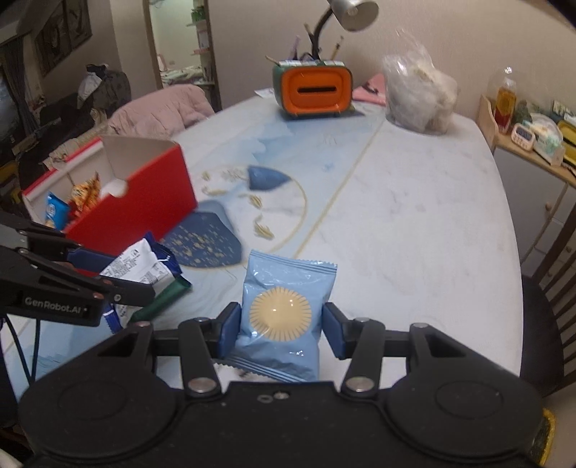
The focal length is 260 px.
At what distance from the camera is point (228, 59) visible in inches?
43.28

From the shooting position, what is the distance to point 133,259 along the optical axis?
0.201 m

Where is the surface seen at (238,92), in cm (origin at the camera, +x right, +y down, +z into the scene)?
(-22.7, -78.8, 121.4)

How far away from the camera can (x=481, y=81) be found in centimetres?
61.8

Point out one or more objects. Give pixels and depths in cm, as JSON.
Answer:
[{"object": "cream sun disc", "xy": [283, 317], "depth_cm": 13.6}]

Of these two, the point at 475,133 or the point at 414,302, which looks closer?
the point at 414,302

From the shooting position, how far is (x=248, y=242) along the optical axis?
13.23 inches

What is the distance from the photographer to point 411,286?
27.3cm

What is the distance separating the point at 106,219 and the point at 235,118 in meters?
0.530

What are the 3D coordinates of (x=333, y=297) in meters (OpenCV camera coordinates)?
(0.053, 0.055, 0.272)

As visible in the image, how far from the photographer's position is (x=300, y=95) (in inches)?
22.96

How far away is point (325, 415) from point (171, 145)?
37.3 cm

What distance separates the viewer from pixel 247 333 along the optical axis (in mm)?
130

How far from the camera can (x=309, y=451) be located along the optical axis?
0.125 ft

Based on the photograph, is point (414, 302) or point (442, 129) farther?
point (442, 129)

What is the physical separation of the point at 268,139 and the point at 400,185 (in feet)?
0.992

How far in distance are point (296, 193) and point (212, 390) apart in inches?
14.56
